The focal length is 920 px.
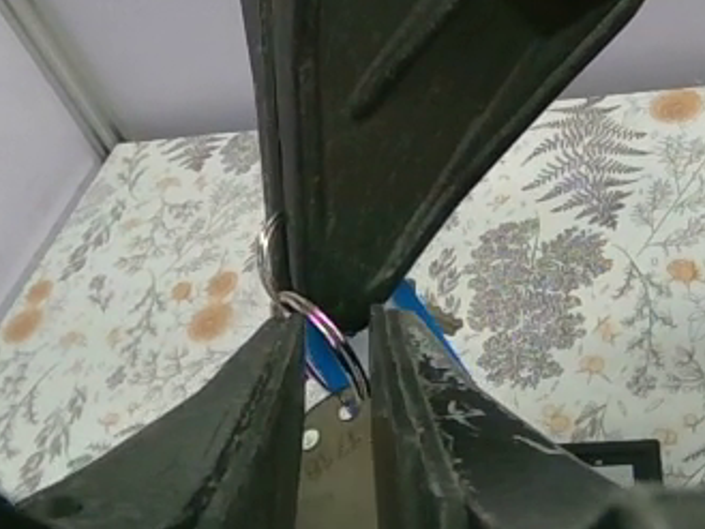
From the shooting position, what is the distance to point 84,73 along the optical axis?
955 mm

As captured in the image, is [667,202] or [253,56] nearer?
[253,56]

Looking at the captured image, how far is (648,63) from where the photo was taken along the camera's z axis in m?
0.757

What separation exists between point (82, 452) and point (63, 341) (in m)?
0.133

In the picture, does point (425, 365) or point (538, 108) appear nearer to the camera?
point (425, 365)

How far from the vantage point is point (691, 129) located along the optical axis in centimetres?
70.3

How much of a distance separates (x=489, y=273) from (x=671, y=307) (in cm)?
13.3

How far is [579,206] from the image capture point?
2.265 feet

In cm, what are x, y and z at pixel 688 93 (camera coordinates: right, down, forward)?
(27.0, -13.8, 73.2)

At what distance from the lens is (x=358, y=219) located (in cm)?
14.9

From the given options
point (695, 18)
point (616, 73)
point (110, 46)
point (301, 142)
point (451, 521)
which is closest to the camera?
point (451, 521)

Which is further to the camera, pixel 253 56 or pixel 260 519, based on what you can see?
pixel 253 56

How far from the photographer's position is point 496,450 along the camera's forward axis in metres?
0.087

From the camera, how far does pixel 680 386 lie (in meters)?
0.560

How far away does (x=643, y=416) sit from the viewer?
21.83 inches

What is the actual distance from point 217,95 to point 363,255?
2.653ft

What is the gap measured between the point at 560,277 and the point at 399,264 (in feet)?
1.692

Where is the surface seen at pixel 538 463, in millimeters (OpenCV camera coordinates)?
(17, 18, 84)

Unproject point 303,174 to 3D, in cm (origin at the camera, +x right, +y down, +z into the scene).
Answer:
(-0.8, -1.4, 14.5)

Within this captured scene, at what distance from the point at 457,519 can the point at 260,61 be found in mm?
102

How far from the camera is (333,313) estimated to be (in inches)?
5.90

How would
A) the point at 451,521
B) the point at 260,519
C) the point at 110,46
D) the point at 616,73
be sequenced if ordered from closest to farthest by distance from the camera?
the point at 451,521
the point at 260,519
the point at 616,73
the point at 110,46

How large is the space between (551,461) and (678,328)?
1.756ft
